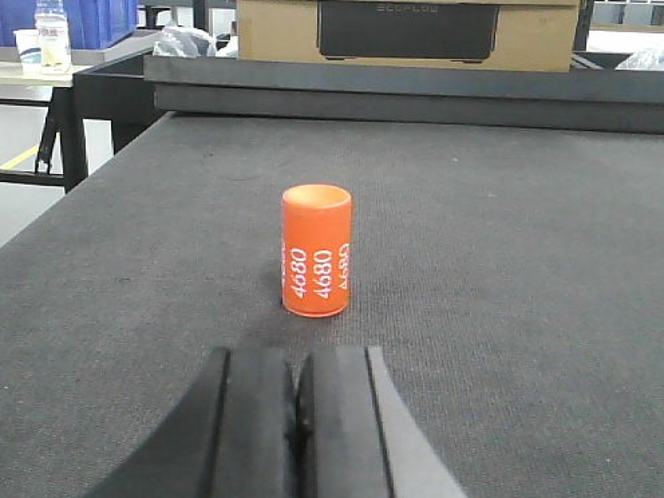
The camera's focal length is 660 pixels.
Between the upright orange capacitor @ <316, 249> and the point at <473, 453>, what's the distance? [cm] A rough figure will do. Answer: Around 15 centimetres
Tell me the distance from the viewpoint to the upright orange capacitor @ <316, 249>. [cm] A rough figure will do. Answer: Around 42 centimetres
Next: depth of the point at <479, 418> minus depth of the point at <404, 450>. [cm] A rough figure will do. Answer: Around 27 centimetres
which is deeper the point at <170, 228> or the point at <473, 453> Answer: The point at <170, 228>
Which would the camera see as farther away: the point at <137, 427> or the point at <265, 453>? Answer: The point at <137, 427>
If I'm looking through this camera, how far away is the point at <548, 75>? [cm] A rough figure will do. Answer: Around 88 centimetres
